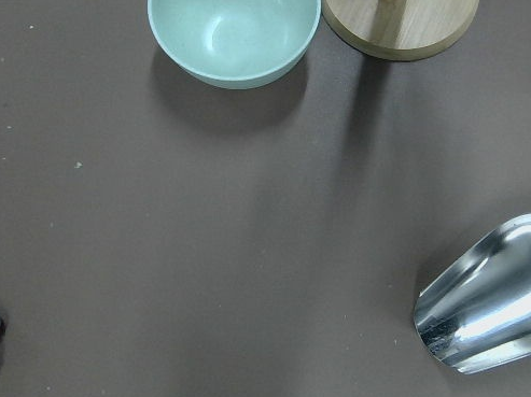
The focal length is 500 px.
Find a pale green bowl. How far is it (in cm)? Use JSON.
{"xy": [234, 9], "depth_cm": 43.7}
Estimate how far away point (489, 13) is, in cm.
46.0
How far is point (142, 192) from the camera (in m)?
0.409
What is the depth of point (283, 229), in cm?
40.7
